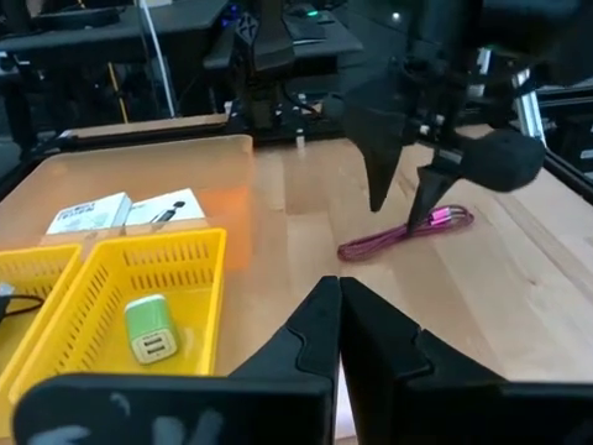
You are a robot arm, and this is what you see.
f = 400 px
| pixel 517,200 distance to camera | 43.6 centimeters |
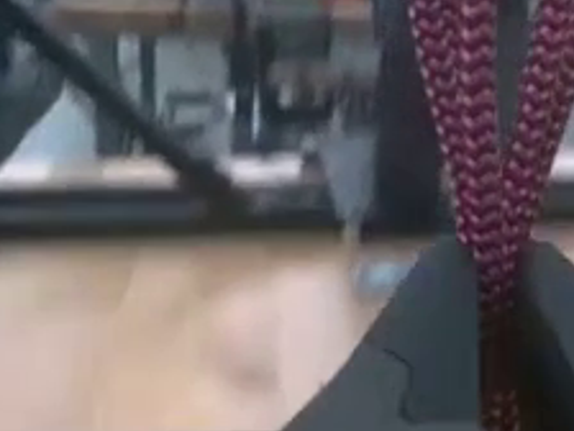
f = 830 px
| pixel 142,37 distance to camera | 196.9 centimeters |
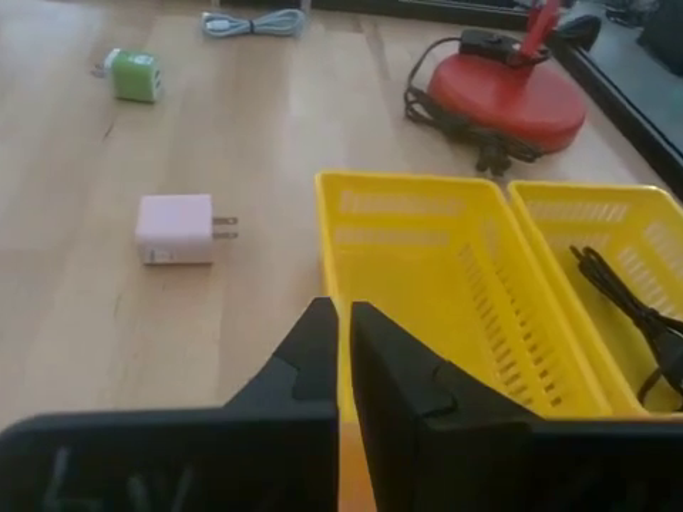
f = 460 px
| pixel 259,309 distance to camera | 27.0 centimeters |
